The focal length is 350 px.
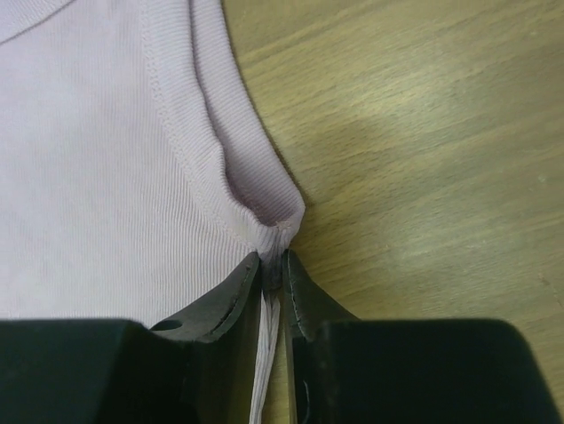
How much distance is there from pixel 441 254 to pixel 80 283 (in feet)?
0.582

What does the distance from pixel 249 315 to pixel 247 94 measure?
0.309 feet

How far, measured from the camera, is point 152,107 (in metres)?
0.159

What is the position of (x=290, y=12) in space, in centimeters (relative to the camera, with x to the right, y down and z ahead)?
(0.4, -8.1, 14.2)

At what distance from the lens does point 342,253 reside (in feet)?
0.513

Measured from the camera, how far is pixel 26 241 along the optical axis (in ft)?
0.602

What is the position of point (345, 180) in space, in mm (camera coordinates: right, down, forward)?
(27, -14, 150)

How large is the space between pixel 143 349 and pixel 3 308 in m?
0.213

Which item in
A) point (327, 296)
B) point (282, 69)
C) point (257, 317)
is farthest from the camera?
point (282, 69)

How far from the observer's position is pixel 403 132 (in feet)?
0.467

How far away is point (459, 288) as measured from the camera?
0.491 ft

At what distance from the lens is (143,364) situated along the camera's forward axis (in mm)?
38

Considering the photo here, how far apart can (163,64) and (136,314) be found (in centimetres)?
12.2

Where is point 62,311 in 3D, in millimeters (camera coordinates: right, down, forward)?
(-118, 53, 187)

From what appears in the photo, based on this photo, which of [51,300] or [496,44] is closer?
[496,44]

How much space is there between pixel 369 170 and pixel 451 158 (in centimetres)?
3.3

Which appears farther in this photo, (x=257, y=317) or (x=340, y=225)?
(x=340, y=225)

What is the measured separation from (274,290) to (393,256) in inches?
2.11

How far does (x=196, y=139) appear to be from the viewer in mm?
155

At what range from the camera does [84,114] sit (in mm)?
166

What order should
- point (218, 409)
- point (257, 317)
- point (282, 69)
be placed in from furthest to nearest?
point (282, 69) → point (257, 317) → point (218, 409)

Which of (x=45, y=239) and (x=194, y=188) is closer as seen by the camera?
(x=194, y=188)

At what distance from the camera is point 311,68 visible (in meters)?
0.145
